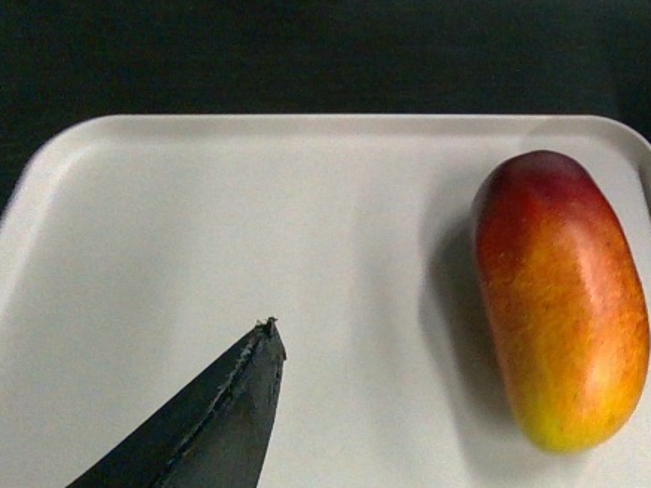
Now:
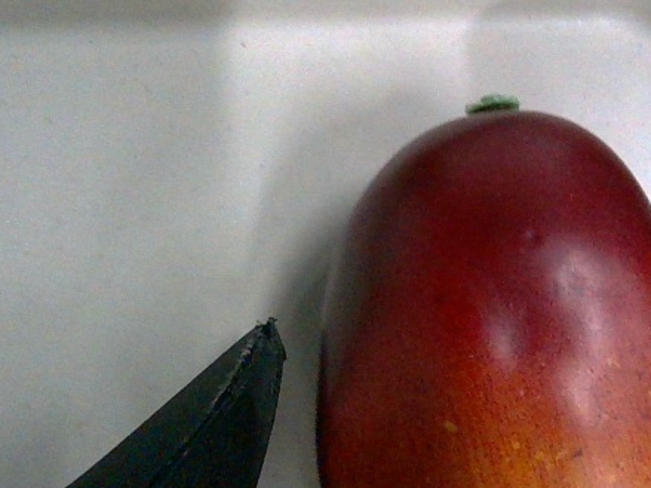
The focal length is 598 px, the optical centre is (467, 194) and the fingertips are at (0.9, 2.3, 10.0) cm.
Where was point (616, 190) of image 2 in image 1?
[587, 179]
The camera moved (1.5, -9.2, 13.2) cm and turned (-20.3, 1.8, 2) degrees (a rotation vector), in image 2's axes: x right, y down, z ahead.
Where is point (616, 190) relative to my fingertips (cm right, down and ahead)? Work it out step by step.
Match in image 1: (587, 179)
Lens distortion: small
With the camera's turn undone = (587, 179) rotated by (20.3, -1.8, -2) degrees = (571, -48)
Shift in y = -48 - 190 = -238 px
Pixels from centre = -48 - 194 = -242 px
Depth = (focal length * move down - pixels from centre * move ahead) / shift = (598 * (-9.2) - (-242) * 13.2) / (-238) = (-5501.6 - (-3194.4)) / (-238) = -2307.2 / (-238) = 9.7 cm
Right of the camera = (x - centre x) * depth / focal length = (616 - 467) * 9.7 / 598 = 2.4 cm
Down from the camera = (y - centre y) * depth / focal length = (190 - 194) * 9.7 / 598 = -0.1 cm
From the fingertips = (right, down, depth) - fingertips = (2.4, -0.1, 9.7) - (0.9, 2.3, 10.0) = (1.5, -2.4, -0.3) cm
If I closed now, would that point be between the fingertips? no
